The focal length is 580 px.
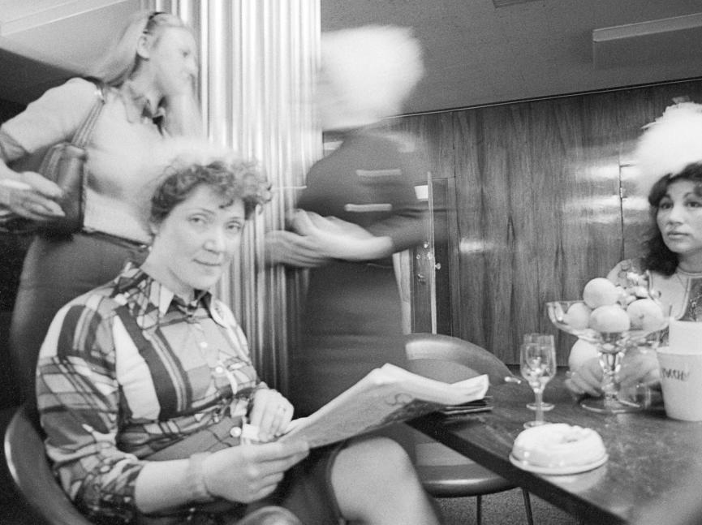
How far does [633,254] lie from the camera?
4452mm

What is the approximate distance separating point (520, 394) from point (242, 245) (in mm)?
815

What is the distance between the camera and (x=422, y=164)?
3.72 feet

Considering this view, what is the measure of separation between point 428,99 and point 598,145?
1.41 meters

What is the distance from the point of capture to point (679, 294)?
1.48 meters

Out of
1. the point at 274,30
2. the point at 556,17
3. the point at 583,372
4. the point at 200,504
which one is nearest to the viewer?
the point at 200,504

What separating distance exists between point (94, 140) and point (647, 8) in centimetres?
344

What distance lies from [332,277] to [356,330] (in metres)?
0.10

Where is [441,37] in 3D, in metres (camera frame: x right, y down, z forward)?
(0.54, -1.34, 3.40)

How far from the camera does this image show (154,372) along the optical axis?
694 mm

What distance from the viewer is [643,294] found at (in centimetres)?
121

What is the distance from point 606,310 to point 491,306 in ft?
12.4

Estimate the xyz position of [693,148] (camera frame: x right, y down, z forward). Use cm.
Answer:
(88, -29, 146)

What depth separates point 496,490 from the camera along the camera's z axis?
1541 millimetres

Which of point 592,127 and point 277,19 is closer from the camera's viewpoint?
point 277,19

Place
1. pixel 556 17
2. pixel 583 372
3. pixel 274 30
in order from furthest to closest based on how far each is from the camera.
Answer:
pixel 556 17
pixel 583 372
pixel 274 30

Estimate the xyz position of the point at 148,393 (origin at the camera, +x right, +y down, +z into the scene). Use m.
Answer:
(-0.24, 0.16, 0.69)

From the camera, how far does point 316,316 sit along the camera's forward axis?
3.10 ft

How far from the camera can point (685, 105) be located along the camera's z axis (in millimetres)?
1691

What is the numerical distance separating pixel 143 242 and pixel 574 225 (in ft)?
14.5

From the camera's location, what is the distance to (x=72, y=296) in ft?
2.23

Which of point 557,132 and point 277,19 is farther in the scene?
point 557,132

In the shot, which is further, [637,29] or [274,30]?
[637,29]
